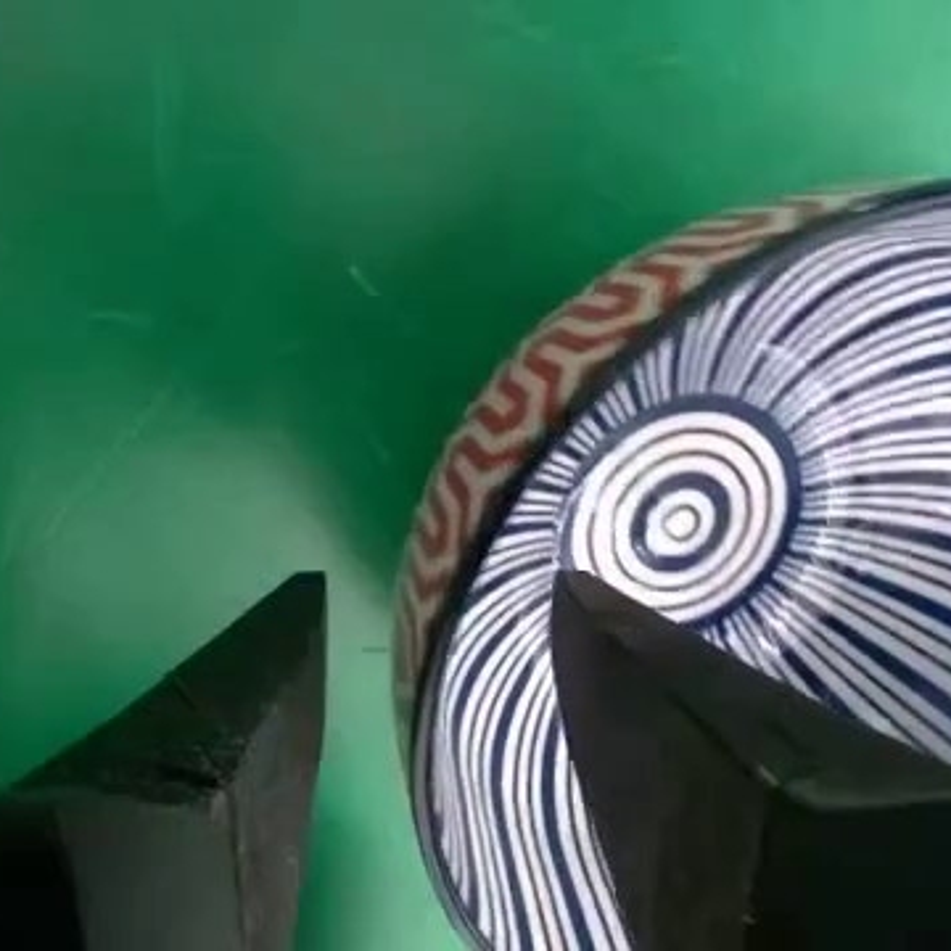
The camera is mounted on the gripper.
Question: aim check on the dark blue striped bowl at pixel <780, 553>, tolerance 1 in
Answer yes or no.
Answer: No

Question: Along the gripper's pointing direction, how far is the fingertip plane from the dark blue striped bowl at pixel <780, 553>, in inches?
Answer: The dark blue striped bowl at pixel <780, 553> is 0.7 in ahead.

